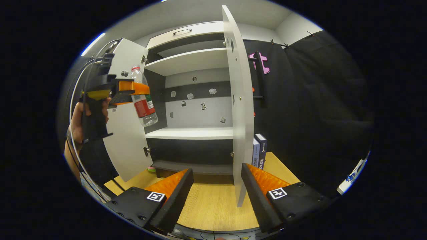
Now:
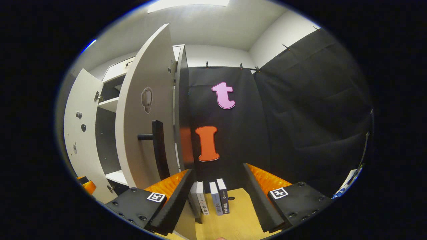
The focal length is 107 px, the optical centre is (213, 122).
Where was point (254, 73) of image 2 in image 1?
[284, 49]
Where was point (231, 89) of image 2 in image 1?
[265, 58]
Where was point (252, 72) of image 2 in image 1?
[282, 47]
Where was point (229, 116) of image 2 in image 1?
[266, 81]
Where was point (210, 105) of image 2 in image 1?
hidden
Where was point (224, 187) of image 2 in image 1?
[264, 139]
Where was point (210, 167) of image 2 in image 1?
hidden
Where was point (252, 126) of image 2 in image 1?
[285, 92]
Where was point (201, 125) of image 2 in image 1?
hidden
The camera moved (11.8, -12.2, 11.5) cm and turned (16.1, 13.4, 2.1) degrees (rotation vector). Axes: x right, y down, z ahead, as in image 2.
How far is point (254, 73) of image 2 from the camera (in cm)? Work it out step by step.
Match in image 1: (284, 49)
Lens distortion: too large to triangulate
Estimated depth ≈ 99.3 cm
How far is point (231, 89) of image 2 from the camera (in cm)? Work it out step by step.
Match in image 1: (265, 58)
Lens distortion: too large to triangulate
Estimated depth ≈ 89.0 cm
